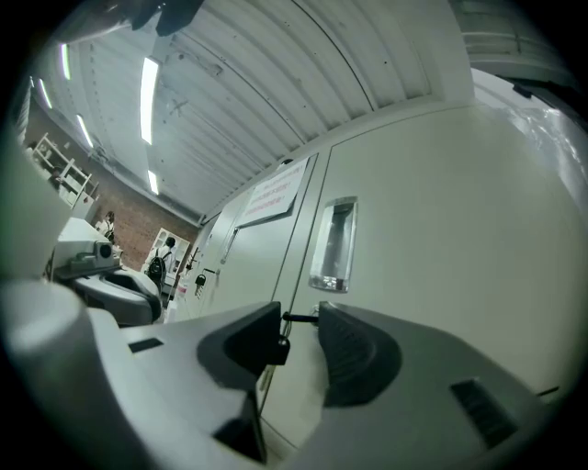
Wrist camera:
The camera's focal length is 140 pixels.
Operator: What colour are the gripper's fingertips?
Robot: The gripper's fingertips are black.
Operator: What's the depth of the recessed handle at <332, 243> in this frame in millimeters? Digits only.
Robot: 139
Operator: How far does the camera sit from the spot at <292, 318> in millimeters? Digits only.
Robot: 110
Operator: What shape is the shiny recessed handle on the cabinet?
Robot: It is a long, narrow rectangle.
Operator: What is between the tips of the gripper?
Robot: A small, thin dark object
